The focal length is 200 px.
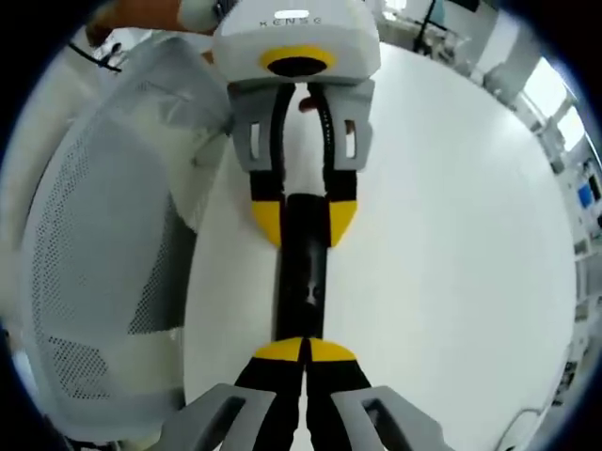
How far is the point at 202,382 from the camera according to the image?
0.141 metres

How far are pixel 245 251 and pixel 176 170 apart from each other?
3.450 ft

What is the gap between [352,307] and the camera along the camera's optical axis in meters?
0.164

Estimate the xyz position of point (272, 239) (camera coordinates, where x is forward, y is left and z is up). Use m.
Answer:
(0.167, 0.025, 0.001)

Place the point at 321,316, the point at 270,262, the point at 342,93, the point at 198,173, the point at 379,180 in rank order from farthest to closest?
1. the point at 198,173
2. the point at 379,180
3. the point at 270,262
4. the point at 321,316
5. the point at 342,93

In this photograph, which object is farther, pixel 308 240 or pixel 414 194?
pixel 414 194

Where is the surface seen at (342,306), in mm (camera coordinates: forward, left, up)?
(165, -36, -58)

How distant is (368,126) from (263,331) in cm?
17.9

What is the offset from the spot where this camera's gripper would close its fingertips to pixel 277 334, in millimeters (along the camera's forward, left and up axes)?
(26, 32, -25)

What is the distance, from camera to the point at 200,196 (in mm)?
1081

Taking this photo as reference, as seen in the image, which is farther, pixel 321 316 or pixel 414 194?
pixel 414 194

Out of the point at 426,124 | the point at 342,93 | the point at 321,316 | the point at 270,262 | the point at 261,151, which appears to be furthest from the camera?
the point at 426,124

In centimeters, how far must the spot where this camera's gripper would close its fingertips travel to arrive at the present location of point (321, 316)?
2.8

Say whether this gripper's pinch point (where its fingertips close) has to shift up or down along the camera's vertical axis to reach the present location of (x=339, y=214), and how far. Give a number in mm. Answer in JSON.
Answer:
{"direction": "up", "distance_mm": 75}

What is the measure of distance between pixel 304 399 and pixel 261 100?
0.791ft

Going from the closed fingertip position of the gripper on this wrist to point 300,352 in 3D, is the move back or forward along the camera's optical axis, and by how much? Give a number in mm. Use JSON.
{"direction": "back", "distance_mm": 39}

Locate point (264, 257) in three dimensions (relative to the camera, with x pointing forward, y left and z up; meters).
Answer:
(0.176, 0.033, -0.016)

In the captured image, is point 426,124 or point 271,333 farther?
point 426,124

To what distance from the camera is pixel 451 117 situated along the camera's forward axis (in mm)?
243

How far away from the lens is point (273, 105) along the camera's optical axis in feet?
0.347

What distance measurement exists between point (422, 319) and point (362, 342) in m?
0.066

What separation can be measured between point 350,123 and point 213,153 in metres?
1.233

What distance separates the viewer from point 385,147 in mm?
212

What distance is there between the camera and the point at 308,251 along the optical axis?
6.44 inches

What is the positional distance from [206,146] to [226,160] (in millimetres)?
1076

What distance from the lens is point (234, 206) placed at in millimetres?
190

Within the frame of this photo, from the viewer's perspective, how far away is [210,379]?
143 millimetres
